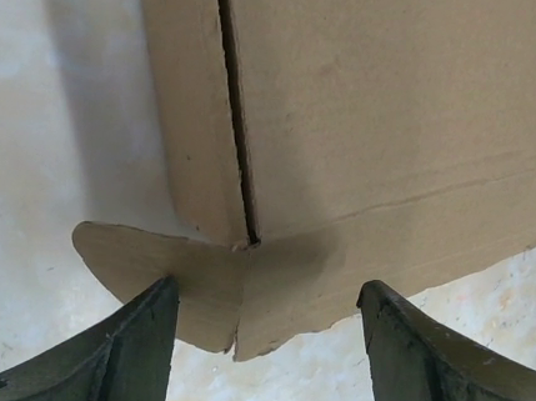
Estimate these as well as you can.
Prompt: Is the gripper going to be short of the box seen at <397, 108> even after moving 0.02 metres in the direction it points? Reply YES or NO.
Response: YES

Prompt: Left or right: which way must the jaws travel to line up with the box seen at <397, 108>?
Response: right

